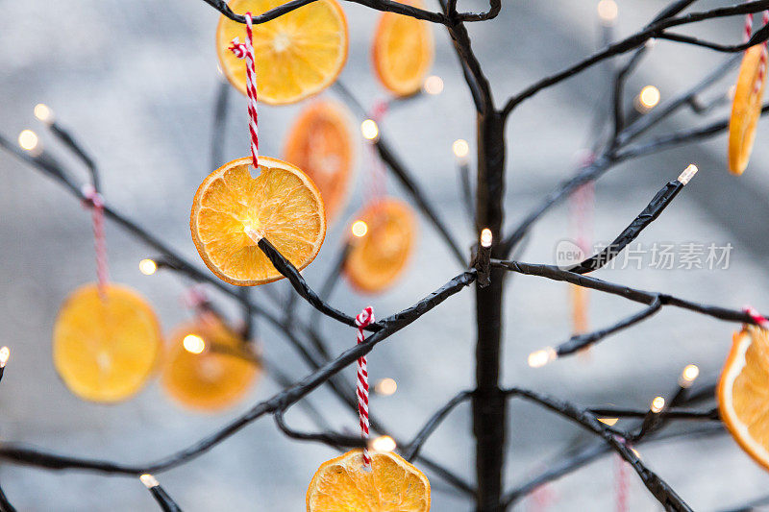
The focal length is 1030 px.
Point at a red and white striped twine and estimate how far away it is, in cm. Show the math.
Position in the image: (362, 380)
Edge pixels: (364, 307), (366, 469)
Span in pixels = √((366 − 364)² + (469 − 307)²) = 162 px
Physical span ≈ 7.3 cm
Distance = focal length × physical span ÷ span in pixels = 1030 × 7.3 ÷ 162 = 46.4 cm
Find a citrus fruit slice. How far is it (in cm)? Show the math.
Position in the image: (259, 216)
Edge pixels: (192, 237), (322, 201)
Span in pixels = √((322 − 192)² + (237 − 201)²) = 135 px
Physical span ≈ 6.1 cm
Distance = focal length × physical span ÷ span in pixels = 1030 × 6.1 ÷ 135 = 46.5 cm
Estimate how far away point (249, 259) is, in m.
0.470
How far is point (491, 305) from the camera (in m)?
0.544
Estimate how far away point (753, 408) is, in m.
0.460
